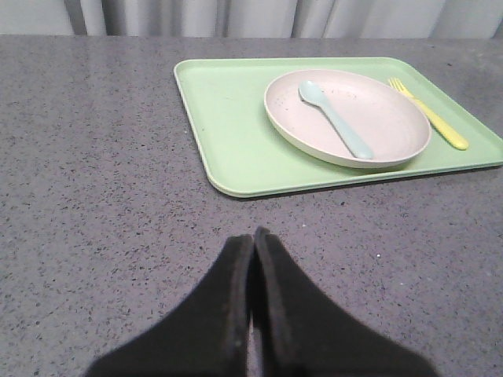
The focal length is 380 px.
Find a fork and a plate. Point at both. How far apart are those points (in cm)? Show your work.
Fork: at (457, 140), depth: about 47.6 cm
Plate: at (387, 119), depth: about 49.5 cm
Gap across the image: about 8.4 cm
Depth gap = 49.5 - 47.6 = 1.9 cm
Total distance = sqrt(gap across the image^2 + depth gap^2) = sqrt(8.4^2 + 1.9^2) = 8.6 cm
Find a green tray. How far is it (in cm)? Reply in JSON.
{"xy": [248, 161], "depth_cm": 40.6}
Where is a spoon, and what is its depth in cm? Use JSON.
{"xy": [310, 92], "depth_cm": 50.6}
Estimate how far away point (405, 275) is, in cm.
32.5
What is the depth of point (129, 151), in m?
0.395
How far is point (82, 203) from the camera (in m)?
0.337
